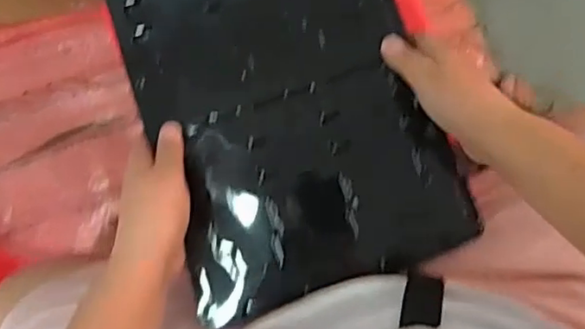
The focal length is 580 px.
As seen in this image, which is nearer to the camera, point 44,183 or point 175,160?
point 175,160

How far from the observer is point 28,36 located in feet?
3.35

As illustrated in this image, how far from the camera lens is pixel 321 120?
47.2 centimetres

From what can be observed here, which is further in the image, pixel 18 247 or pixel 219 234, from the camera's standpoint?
pixel 18 247

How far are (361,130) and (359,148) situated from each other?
0.01 m

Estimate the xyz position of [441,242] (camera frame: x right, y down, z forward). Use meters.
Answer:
(0.117, 0.060, 0.466)

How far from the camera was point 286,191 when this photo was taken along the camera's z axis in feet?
1.55

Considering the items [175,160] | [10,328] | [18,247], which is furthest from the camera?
[18,247]

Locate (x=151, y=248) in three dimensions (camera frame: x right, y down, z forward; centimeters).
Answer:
(-9.5, 5.6, 39.9)

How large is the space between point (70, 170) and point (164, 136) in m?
0.66

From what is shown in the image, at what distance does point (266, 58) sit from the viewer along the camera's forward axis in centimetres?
47.6

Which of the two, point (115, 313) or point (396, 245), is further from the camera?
point (396, 245)

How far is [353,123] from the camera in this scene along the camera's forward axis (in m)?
0.47

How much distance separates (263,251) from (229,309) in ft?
0.17

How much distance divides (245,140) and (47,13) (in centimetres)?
69.0

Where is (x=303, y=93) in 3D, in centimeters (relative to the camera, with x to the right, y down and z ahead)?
(0.9, -5.8, 47.1)

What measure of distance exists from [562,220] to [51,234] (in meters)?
0.89

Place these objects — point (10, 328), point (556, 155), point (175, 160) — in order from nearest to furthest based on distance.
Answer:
1. point (556, 155)
2. point (175, 160)
3. point (10, 328)

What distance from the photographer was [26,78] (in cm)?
107.8

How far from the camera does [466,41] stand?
1025 mm

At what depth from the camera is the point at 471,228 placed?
464 millimetres

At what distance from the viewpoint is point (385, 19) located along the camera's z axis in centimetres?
47.8

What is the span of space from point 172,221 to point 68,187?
711 mm
